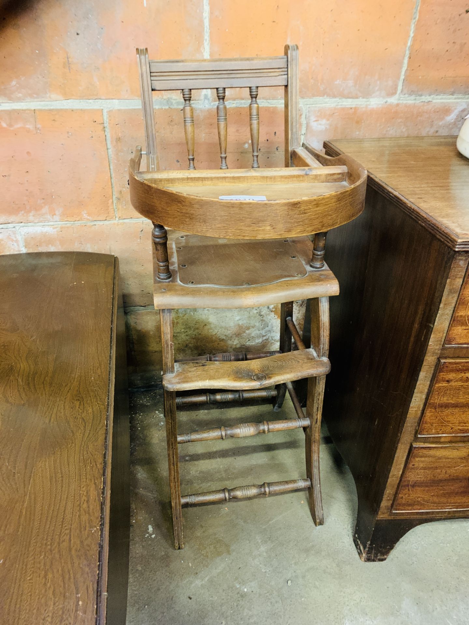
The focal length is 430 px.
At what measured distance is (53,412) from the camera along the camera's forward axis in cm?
79

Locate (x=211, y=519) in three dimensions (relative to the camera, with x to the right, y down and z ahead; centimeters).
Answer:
(-7, 60, 125)

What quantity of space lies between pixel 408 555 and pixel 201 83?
1.33 meters

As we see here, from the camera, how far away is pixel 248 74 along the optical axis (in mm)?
1044

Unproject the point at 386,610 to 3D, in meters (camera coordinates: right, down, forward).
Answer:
(0.37, 0.72, 1.05)

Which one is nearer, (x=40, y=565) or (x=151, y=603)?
(x=40, y=565)

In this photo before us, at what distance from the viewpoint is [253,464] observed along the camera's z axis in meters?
1.40

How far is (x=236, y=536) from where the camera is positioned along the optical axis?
1.20m

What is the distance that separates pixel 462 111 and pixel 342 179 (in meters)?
0.75

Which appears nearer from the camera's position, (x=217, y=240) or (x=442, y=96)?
(x=217, y=240)

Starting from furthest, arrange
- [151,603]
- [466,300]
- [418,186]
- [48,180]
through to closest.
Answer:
[48,180]
[151,603]
[418,186]
[466,300]

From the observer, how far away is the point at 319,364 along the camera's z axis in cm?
97

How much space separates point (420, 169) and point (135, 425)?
1.20 m

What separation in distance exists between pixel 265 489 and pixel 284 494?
0.71ft

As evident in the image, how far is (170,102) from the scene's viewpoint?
4.00 ft

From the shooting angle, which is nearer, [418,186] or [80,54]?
[418,186]

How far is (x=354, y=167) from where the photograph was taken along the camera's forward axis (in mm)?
844

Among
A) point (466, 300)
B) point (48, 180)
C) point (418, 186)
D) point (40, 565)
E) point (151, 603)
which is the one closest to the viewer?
point (40, 565)

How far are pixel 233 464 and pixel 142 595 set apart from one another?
0.45 m

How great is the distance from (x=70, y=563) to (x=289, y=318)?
0.93 metres

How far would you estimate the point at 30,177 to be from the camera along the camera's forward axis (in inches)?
49.5

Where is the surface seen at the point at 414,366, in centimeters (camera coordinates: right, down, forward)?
(35, 10, 84)

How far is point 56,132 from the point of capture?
3.97ft
